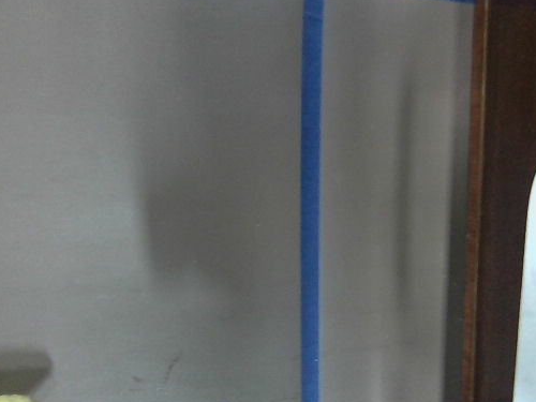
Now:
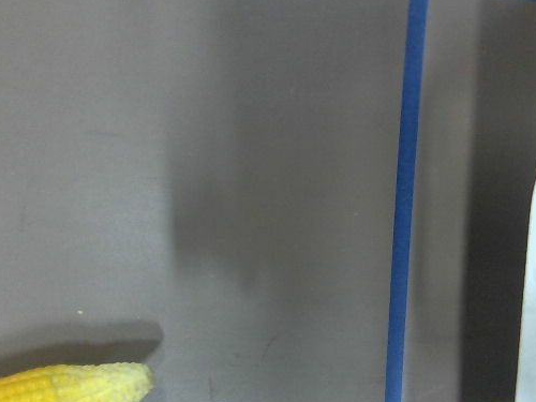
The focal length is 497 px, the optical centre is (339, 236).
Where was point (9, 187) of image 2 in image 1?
out of view
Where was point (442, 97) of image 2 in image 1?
[344, 101]
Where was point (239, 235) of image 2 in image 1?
[131, 252]
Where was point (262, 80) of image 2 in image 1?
[146, 88]
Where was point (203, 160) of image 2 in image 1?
[85, 174]
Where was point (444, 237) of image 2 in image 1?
[355, 246]
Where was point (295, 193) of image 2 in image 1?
[190, 206]
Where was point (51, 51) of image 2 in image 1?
out of view
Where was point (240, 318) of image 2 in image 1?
[138, 340]
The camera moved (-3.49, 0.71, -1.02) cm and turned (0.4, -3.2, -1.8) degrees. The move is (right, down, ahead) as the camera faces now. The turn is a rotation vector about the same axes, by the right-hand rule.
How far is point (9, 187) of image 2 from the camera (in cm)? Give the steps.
Match in image 1: out of view, so can't triangulate
Estimated depth ≈ 22.5 cm
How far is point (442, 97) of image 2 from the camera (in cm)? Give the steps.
Match in image 1: (344, 101)
Lens distortion: small
Corrected for the turn = (344, 101) rotated by (-0.4, 3.2, 1.8) degrees = (376, 105)
Shift in x = 376 - 442 = -66 px
Pixels from centre = 376 - 339 = 37 px
Depth = (focal length * move right - pixels from centre * move ahead) / shift = (497 * (-3.49) - 37 * (-1.02)) / (-66) = (-1734.53 - (-37.74)) / (-66) = -1696.79 / (-66) = 25.7 cm
